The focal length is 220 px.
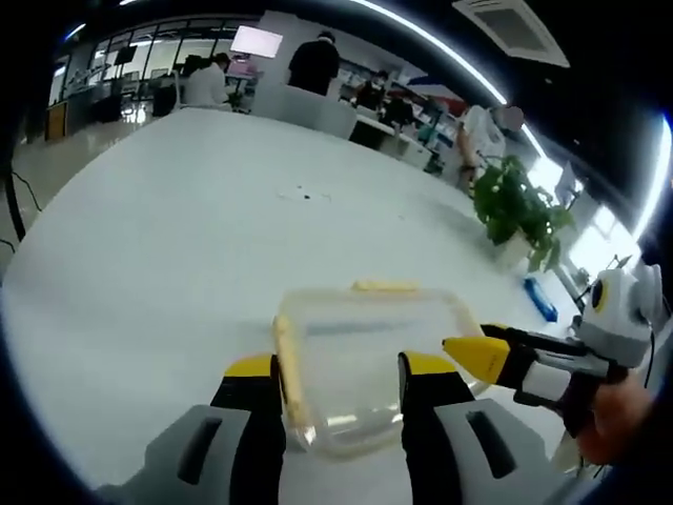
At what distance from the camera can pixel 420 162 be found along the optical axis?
294.3cm

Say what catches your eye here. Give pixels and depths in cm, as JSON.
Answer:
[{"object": "white worktop", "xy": [168, 231], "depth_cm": 20.2}, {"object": "yellow latch", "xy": [287, 363], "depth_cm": 10.1}]

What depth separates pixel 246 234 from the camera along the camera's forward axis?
0.254m

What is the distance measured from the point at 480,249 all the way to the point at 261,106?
948 millimetres

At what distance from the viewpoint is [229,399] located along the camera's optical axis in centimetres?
6.2

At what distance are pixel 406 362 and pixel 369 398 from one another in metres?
0.097

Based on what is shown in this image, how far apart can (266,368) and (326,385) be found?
94 mm

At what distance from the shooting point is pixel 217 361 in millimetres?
139

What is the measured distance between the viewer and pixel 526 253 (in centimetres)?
46.7

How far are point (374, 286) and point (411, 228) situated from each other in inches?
11.68

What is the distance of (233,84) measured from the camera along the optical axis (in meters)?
1.972

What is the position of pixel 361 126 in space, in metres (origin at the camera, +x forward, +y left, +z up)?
(2.853, -0.258, 1.805)

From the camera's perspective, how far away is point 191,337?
14.2 cm

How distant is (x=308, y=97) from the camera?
0.760m

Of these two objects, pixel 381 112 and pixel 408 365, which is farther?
pixel 381 112

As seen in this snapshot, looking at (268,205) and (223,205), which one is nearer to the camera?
(223,205)

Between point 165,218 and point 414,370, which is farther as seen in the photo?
point 165,218

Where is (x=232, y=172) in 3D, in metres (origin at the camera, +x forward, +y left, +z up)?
(0.348, 0.198, 0.144)
